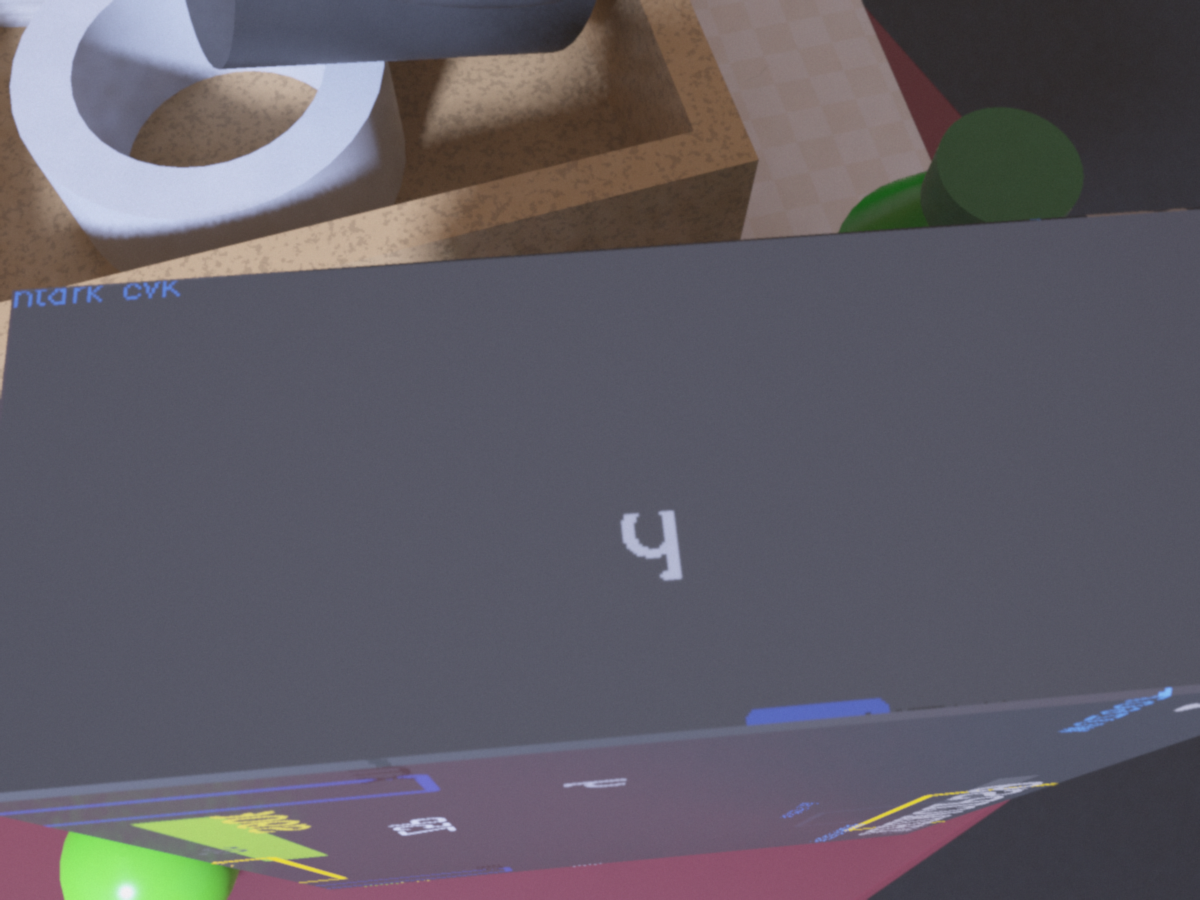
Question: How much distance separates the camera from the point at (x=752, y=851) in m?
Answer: 0.324 m

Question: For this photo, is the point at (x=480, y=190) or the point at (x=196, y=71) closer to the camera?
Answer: The point at (x=480, y=190)

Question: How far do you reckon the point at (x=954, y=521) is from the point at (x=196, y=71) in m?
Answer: 0.354 m

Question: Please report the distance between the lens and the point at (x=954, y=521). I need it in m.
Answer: 0.139 m

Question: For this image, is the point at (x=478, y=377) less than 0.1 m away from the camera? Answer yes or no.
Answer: No

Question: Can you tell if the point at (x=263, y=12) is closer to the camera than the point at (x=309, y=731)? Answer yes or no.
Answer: No

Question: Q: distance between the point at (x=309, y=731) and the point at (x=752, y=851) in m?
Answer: 0.222 m

